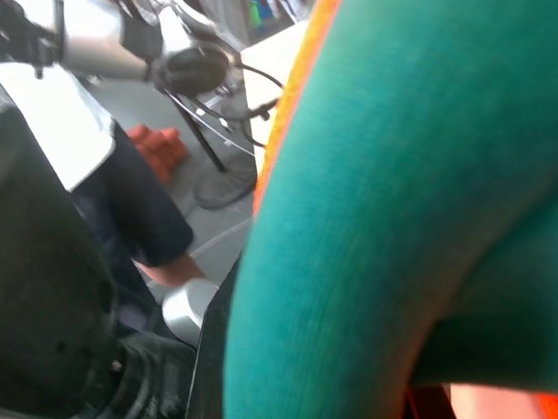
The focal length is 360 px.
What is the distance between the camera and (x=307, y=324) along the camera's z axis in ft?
0.20

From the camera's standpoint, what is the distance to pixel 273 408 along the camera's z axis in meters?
0.06

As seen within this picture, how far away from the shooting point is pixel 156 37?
0.33 m

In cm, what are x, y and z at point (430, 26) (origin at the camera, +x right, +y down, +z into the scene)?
(2.4, -2.9, 5.7)

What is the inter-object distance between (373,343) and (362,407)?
0.01 meters

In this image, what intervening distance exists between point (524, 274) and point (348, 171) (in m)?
0.04

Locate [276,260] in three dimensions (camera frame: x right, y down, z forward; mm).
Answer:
(0, 9, 62)

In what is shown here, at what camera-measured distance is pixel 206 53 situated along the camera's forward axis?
0.34m

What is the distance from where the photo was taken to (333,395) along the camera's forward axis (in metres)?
0.06

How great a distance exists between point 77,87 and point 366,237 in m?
0.77

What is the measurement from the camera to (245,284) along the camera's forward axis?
0.06 m

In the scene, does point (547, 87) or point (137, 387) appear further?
point (137, 387)

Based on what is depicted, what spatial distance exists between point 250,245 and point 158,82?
330 millimetres

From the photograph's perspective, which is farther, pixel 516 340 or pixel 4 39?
pixel 4 39

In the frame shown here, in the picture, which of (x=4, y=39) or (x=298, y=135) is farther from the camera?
(x=4, y=39)

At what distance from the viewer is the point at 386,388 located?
0.208ft

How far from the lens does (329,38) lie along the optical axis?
61 mm

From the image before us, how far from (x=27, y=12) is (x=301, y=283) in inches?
14.68

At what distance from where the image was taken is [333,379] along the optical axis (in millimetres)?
61

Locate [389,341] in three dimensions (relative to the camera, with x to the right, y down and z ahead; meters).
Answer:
(0.019, 0.023, 0.063)
